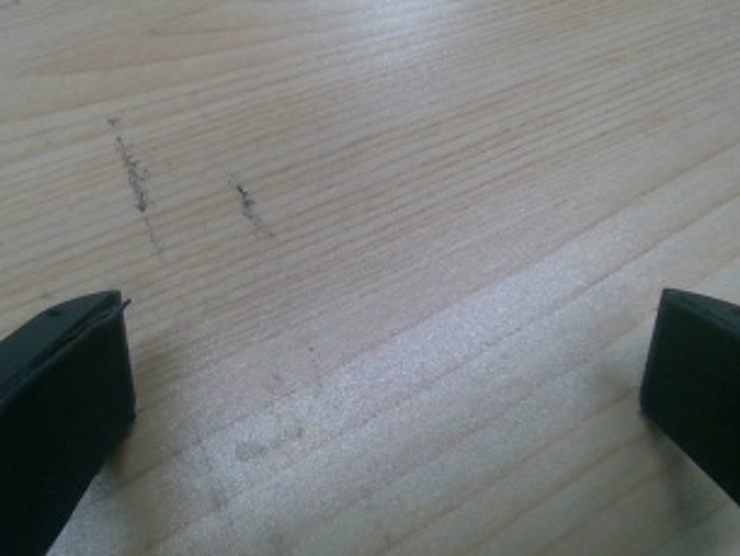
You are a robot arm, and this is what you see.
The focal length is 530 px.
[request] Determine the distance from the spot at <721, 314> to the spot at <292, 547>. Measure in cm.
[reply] 7.4 centimeters
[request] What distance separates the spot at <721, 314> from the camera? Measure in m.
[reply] 0.079 meters
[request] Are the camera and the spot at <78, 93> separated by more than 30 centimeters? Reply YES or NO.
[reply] NO
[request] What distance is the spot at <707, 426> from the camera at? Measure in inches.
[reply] 3.2 inches
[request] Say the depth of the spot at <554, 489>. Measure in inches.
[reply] 3.6 inches
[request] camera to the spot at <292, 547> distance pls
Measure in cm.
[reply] 8.5 centimeters
